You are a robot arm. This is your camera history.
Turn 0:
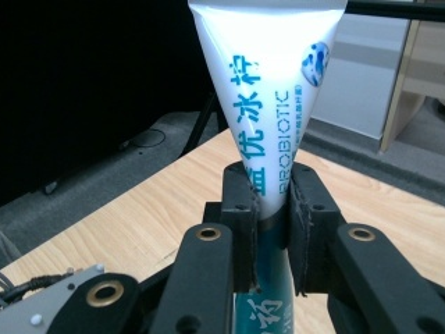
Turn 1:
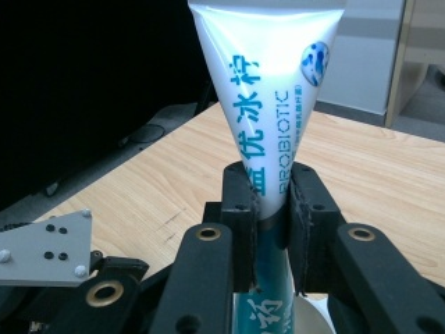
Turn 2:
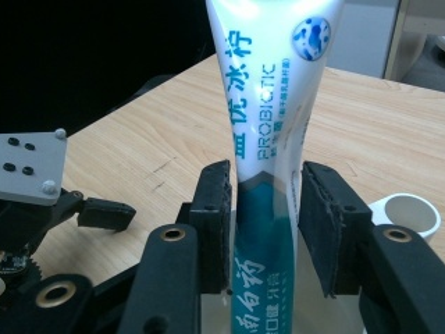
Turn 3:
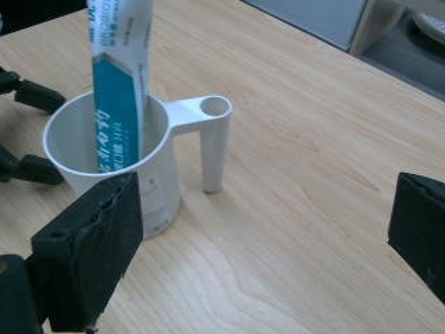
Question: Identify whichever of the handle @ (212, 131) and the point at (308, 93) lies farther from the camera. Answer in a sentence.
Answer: The point at (308, 93) is deeper.

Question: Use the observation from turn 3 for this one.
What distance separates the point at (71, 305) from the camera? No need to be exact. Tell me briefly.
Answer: Somewhere near 6cm.

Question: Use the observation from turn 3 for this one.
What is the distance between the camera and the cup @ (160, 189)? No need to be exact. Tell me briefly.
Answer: 21cm, roughly.

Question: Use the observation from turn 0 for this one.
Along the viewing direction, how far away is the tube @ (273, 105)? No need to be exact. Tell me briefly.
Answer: Approximately 8cm.

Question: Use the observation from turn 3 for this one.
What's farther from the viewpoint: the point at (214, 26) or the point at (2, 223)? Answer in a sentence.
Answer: The point at (214, 26) is more distant.

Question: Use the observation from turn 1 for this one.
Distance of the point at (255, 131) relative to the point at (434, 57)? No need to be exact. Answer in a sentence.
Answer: My estimate is 140cm.

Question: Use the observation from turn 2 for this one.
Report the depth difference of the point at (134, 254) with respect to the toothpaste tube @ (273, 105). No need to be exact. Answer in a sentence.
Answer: It's 18cm deeper.

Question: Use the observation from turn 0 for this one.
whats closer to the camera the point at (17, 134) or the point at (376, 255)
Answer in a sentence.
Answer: The point at (376, 255) is in front.

